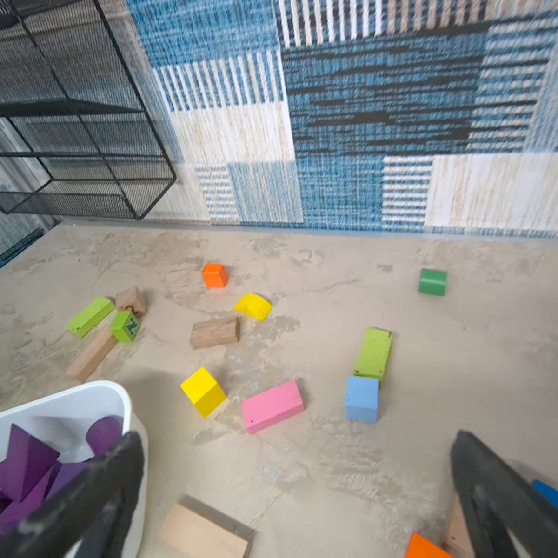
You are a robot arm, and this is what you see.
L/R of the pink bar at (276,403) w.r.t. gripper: left
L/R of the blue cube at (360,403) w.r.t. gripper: right
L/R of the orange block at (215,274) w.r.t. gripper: left
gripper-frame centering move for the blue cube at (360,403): right: 5.7 centimetres, then down: 14.3 centimetres
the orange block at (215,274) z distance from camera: 46.8 centimetres
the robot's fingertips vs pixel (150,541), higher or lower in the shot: higher
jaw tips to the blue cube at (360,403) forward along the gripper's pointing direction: 15.2 centimetres
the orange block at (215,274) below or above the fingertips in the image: above
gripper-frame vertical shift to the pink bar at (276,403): down: 16.5 centimetres
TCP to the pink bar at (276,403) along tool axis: 17.2 centimetres
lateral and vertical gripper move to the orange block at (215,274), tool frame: left: 12.7 centimetres, then down: 11.8 centimetres
